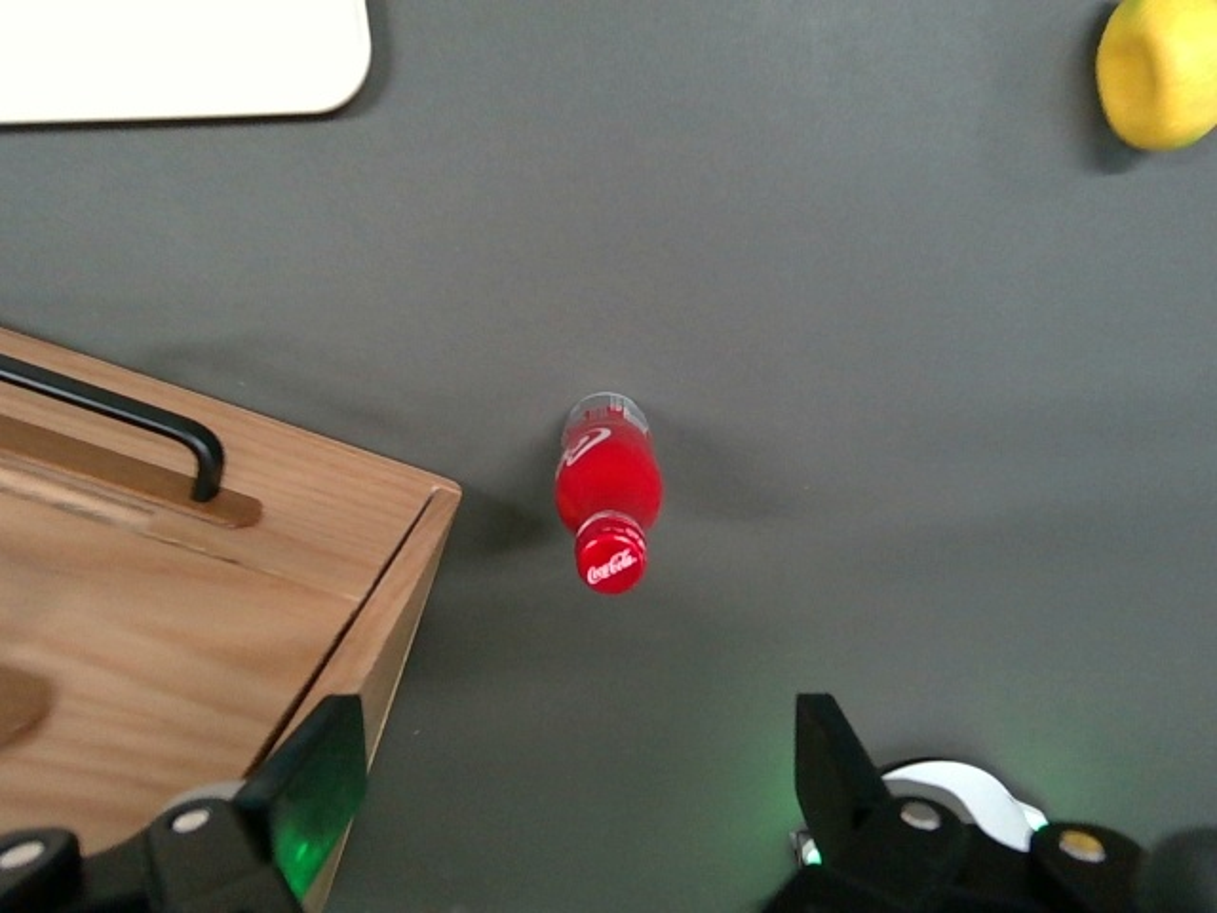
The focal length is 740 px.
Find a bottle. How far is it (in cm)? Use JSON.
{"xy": [605, 484], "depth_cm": 32.5}
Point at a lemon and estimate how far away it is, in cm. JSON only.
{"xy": [1155, 65], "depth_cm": 37.0}
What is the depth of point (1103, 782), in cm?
58.1
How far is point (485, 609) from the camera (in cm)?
49.6
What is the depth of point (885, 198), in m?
0.425
